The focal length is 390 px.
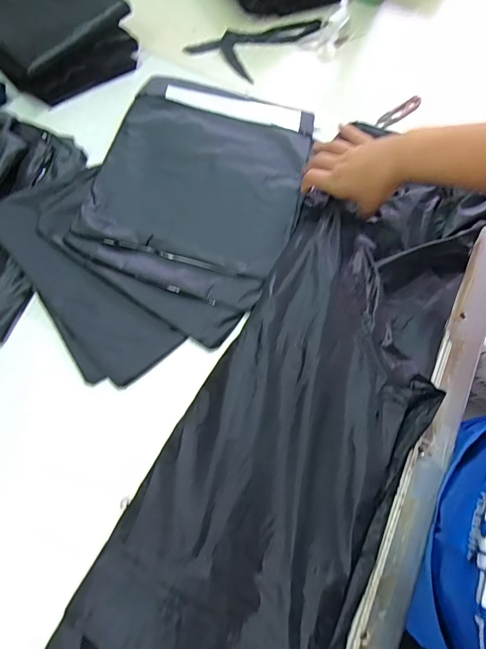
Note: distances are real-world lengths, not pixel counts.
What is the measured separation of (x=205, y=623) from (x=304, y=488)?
0.434ft

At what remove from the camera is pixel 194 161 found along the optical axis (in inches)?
21.86

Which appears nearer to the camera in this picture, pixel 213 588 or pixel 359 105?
pixel 213 588

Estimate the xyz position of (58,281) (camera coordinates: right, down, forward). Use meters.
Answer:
(-0.224, -0.052, 0.473)

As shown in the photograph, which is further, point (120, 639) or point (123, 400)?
point (123, 400)

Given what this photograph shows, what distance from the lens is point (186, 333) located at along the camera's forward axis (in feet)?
1.514

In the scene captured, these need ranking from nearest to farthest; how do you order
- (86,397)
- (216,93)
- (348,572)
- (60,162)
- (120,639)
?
(120,639) → (348,572) → (86,397) → (60,162) → (216,93)

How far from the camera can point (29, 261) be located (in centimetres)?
47.3

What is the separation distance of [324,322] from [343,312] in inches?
1.29

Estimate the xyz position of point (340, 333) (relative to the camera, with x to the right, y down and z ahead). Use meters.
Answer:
(0.104, 0.010, 0.414)

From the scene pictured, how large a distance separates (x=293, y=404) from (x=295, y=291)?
11.9cm

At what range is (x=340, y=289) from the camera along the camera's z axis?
44.1cm

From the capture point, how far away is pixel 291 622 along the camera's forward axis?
0.312 m

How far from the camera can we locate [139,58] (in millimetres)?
639

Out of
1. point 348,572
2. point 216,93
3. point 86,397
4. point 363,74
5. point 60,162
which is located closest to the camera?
point 348,572

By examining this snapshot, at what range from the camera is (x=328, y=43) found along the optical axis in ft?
2.362

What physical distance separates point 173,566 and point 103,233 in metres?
0.379

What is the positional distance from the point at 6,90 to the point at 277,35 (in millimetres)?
480

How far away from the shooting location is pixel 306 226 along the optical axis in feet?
1.678

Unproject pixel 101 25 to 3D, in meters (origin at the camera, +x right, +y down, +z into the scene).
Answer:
(-0.215, -0.455, 0.591)

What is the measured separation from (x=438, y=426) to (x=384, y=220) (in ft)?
0.893

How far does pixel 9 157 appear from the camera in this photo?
0.511m

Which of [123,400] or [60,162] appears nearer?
[123,400]
